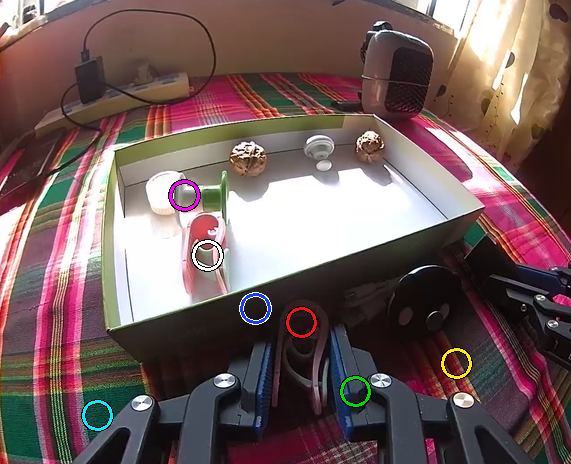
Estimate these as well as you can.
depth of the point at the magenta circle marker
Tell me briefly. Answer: Looks like 5.9 inches.
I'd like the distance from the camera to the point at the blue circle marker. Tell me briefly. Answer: 4.3 inches from the camera.
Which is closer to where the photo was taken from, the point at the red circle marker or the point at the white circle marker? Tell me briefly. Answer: The point at the red circle marker, I think.
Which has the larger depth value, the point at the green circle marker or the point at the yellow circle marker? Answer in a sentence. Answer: The point at the yellow circle marker is the more distant one.
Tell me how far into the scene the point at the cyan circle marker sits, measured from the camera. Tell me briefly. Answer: 3.3 inches from the camera.
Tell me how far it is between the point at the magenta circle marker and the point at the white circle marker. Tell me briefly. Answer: About 1.6 inches.
